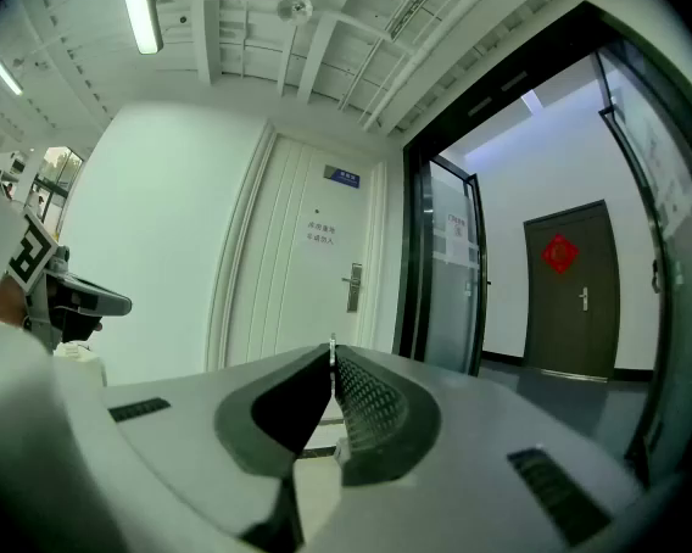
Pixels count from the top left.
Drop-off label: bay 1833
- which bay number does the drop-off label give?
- The drop-off label gives bay 1833.
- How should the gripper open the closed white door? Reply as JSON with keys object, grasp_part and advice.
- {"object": "white door", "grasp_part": "lever handle", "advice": "close the jaws gently on the lever, turn it, then move the door slowly without forcing it"}
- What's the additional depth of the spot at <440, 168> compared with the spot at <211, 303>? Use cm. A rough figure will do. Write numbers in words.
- fifty-nine centimetres
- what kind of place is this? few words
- Indoor hallway or office area
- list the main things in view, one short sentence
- There's a white door with signs on it, an open glass door in a black frame, a dark door with a red diamond decoration, ceiling lights and pipes, and the gripper in front.
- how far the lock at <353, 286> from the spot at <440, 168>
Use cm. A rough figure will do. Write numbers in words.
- one hundred thirty-eight centimetres
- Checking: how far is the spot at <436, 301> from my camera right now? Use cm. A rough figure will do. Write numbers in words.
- one hundred twenty-nine centimetres
